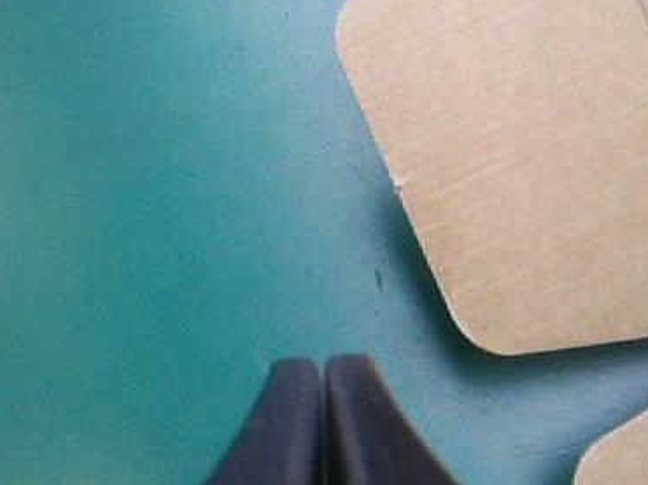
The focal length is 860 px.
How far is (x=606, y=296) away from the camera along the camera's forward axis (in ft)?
0.93

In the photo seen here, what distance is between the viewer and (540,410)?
0.32m

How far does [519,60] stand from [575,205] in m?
0.05

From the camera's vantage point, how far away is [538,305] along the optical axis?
0.946 ft

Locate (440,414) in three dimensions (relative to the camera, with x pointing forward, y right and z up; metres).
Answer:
(0.319, 0.042, -0.062)

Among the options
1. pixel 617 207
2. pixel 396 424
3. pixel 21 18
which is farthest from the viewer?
pixel 21 18

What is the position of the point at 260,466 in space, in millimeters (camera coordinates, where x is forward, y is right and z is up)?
(89, -6, -23)

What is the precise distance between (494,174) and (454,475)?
10.9cm

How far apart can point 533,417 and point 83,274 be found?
7.08 inches

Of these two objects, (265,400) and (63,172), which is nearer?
(265,400)

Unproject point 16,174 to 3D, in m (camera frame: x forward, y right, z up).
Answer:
(0.359, -0.128, 0.029)

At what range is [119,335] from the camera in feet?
1.10

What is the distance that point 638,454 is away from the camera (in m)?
0.29

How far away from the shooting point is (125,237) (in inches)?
13.67

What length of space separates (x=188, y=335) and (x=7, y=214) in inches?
3.66

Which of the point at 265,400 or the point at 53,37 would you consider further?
the point at 53,37

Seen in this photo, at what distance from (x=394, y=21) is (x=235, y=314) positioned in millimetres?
127

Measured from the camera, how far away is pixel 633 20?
0.26 meters

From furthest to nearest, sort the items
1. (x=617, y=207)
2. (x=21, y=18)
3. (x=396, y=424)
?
(x=21, y=18), (x=617, y=207), (x=396, y=424)

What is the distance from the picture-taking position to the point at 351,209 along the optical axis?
1.121 feet

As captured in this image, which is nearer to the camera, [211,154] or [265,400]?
[265,400]

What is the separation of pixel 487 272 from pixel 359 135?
3.51 inches

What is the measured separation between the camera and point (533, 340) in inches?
11.48
